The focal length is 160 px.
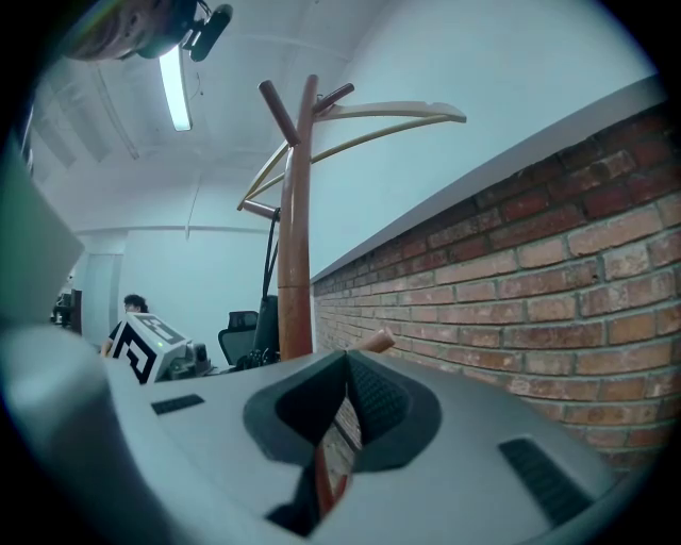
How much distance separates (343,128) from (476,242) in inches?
39.93

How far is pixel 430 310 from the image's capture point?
477mm

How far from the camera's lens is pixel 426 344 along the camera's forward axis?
0.481 metres

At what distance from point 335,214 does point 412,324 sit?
2.197 feet

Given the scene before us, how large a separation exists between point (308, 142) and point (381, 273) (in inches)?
23.93

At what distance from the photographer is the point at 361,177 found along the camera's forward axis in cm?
61.4

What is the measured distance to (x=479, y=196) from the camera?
1.070 ft

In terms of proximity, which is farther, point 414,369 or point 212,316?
point 212,316

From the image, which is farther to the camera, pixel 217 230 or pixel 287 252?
pixel 217 230

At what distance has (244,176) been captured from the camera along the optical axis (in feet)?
6.206

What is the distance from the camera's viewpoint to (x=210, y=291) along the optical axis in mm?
1509

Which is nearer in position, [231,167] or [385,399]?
[385,399]

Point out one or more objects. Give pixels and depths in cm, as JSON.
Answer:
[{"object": "post", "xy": [295, 244], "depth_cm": 15.7}]

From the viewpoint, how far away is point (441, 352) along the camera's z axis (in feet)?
1.392

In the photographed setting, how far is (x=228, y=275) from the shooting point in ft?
5.341

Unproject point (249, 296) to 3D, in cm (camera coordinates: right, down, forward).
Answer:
(-109.9, 29.5, 168.1)

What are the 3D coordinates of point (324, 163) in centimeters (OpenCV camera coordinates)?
(-16.7, -86.2, 114.2)

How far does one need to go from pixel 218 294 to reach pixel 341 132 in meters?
1.953
